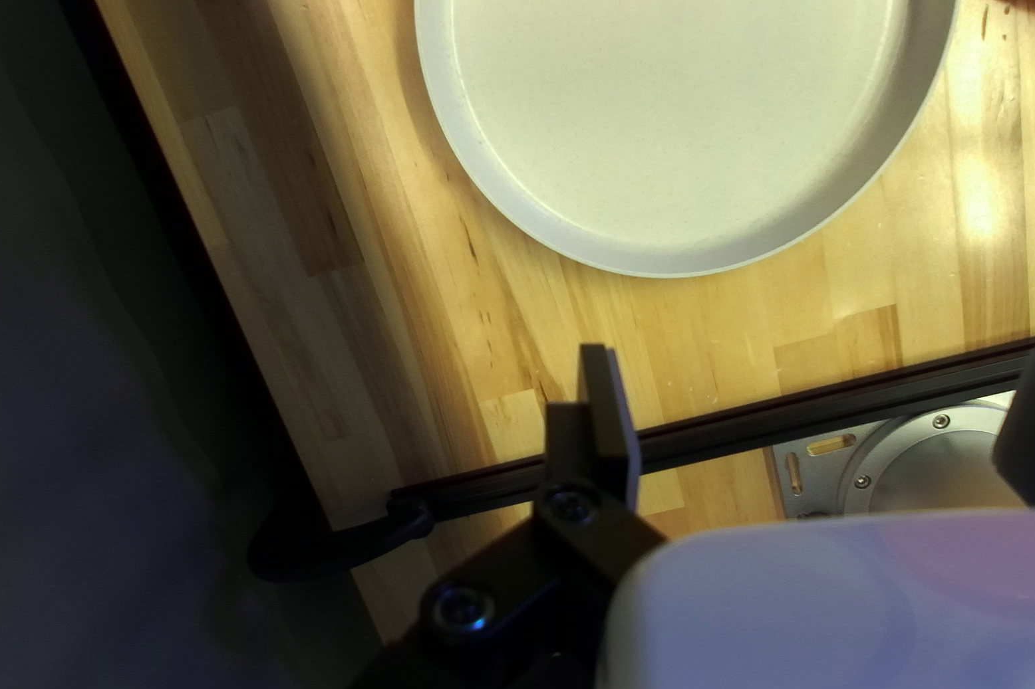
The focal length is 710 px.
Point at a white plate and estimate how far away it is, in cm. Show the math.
Pixel: (672, 128)
Opposite edges: (447, 138), (902, 138)
Span in the image = 902 - 447 = 455 px
Real span ≈ 22.5 cm
Depth = focal length * real span / span in the image = 710 * 22.5 / 455 = 35.1 cm
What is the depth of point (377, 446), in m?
0.436
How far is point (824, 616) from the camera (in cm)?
6.9
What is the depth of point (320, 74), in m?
0.361
